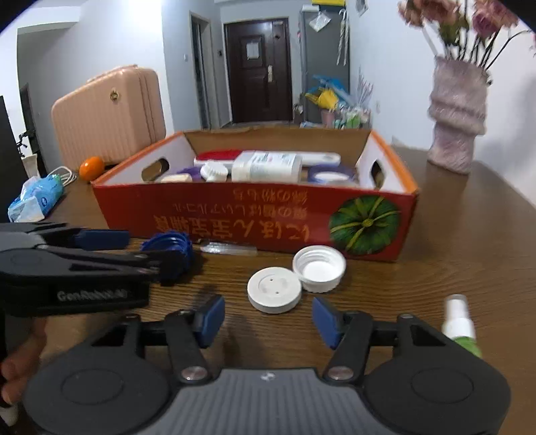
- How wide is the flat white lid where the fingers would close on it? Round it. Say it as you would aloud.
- four centimetres
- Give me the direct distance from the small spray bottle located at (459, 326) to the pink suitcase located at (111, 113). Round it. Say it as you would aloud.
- sixty-five centimetres
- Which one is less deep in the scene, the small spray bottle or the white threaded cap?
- the small spray bottle
